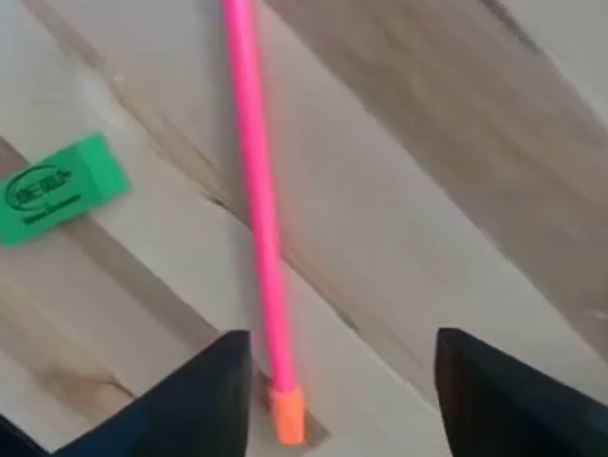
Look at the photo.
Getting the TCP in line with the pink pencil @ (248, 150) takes 2.5 cm left and 2.6 cm up.
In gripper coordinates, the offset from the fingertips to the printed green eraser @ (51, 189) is 8.9 cm left, 1.3 cm up and 8.0 cm forward.
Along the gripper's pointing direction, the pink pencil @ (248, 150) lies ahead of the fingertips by 7.4 cm.
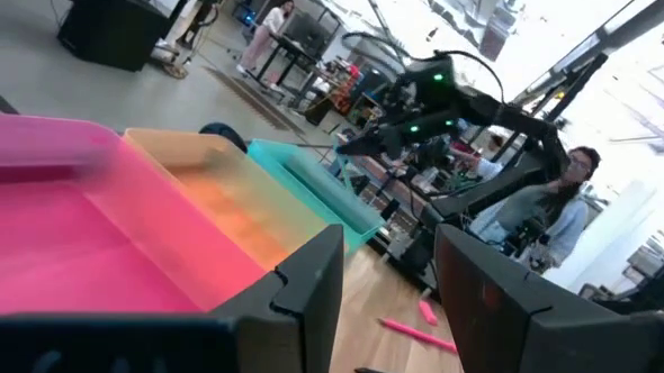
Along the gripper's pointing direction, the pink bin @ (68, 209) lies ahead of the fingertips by 20.2 cm.
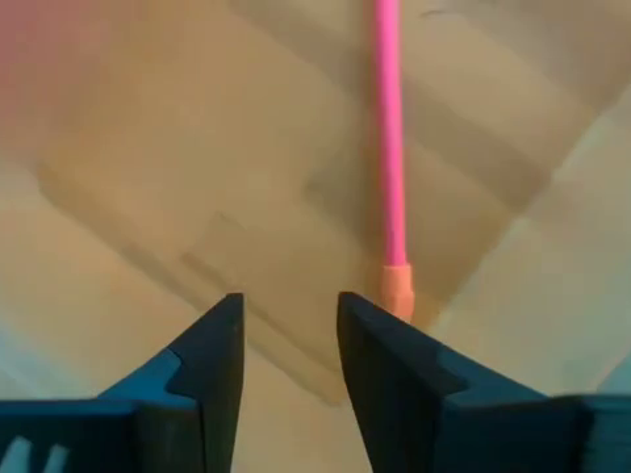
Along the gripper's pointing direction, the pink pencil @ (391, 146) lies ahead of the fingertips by 6.2 cm.
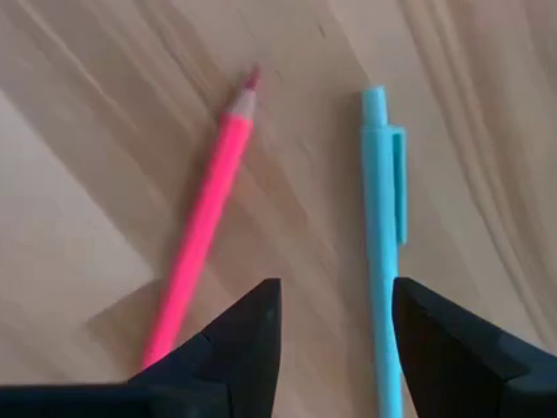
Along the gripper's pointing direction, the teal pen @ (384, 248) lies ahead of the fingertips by 3.1 cm.
